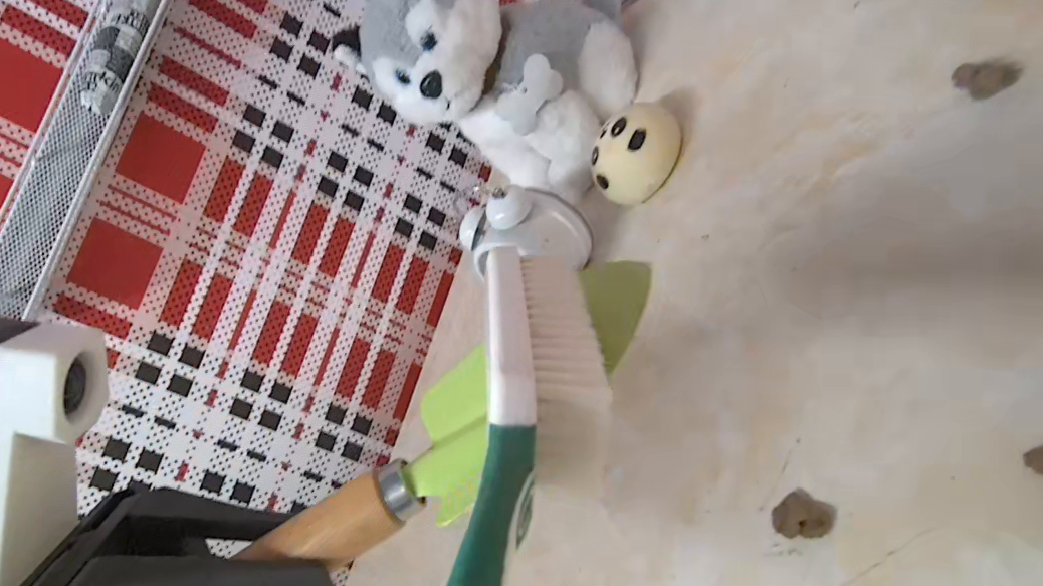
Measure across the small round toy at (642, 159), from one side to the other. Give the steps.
Real span ≈ 5.7 cm
Edges: (605, 122), (664, 181)
Span in pixels = √((664 - 605)² + (181 - 122)²) = 83 px
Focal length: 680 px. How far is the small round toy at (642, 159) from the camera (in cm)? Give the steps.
Distance from the camera = focal length · real span / span in pixels = 680 · 5.7 / 83 = 46.7 cm
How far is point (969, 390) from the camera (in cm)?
25.3
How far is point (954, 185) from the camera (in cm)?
28.9
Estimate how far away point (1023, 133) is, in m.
0.27
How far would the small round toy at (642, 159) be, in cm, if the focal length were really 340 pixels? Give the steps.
Distance from the camera = focal length · real span / span in pixels = 340 · 5.7 / 83 = 23.3 cm
